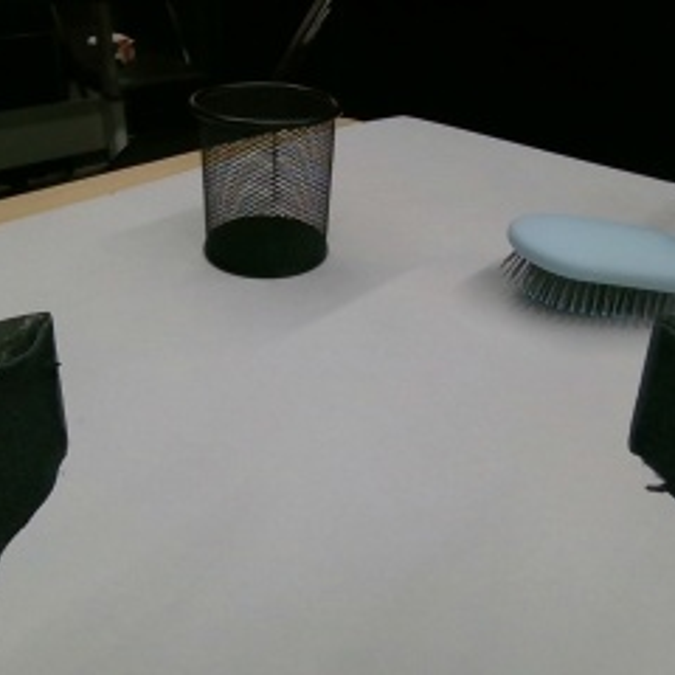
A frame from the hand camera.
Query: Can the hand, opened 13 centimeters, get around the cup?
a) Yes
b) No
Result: a) Yes
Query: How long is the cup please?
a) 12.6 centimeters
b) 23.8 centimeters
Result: a) 12.6 centimeters
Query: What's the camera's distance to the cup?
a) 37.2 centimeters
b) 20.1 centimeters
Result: a) 37.2 centimeters
